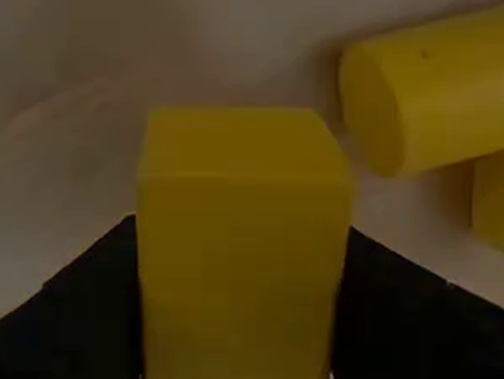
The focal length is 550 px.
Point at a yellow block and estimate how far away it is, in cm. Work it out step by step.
Pixel: (245, 187)
Opposite edges: (140, 275), (340, 275)
Size in pixels = 340 - 140 = 200 px
True size ≈ 2.9 cm
Distance = focal length × true size / size in pixels = 550 × 2.9 / 200 = 8.0 cm
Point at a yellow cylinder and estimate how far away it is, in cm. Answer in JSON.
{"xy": [477, 82], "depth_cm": 10.1}
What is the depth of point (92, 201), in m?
0.132
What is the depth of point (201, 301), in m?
0.082
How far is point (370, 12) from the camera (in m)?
0.129
